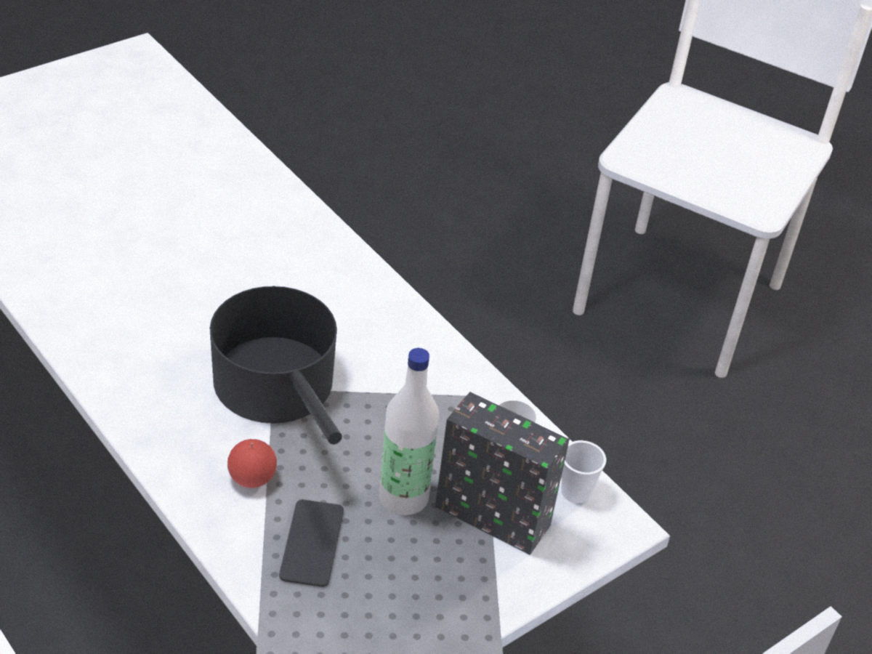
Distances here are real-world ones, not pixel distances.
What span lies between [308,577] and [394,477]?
7.54 inches

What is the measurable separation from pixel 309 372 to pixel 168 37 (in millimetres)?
2347

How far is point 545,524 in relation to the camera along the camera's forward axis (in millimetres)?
2154

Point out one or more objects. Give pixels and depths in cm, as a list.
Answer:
- bottle (409,440): 207.1 cm
- pot (275,345): 241.7 cm

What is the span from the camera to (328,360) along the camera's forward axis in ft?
7.460

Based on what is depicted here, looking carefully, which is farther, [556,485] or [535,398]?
[535,398]

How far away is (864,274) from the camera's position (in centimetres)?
379.2

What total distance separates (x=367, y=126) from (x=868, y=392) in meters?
1.542

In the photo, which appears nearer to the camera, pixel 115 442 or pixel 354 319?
pixel 115 442

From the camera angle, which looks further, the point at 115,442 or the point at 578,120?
the point at 578,120

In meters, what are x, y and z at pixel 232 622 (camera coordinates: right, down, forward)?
(-0.398, 0.579, 2.851)

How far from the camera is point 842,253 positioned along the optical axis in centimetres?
384.5

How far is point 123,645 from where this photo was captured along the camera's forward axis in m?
2.792

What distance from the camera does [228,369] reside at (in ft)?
7.353

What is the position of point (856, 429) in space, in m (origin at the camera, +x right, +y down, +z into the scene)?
(0.976, 0.239, 3.379)

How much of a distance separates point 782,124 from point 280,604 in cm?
194.5

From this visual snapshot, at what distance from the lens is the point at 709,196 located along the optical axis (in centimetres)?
321.8

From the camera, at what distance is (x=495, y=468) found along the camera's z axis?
2074 mm
